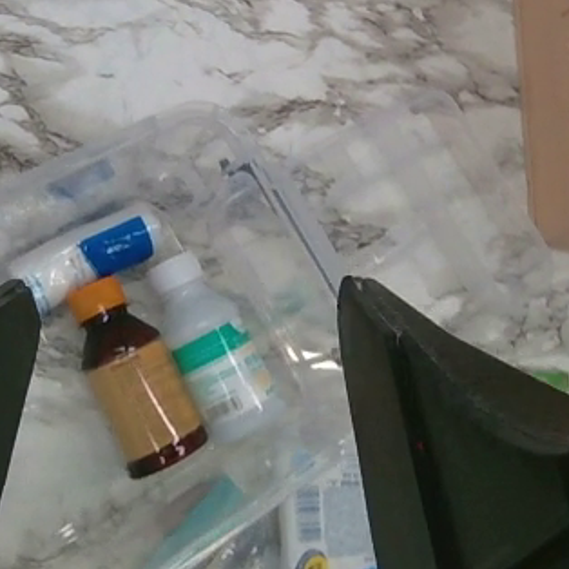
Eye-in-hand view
Approaching the orange cap @ (102, 294) to sweep it over to the white bottle @ (216, 354): come at it from the left or right, in camera terms?

Left.

If the white bottle @ (216, 354) should be pushed toward the orange cap @ (102, 294), do the fingers go on its right or left side in the camera image?

Right.

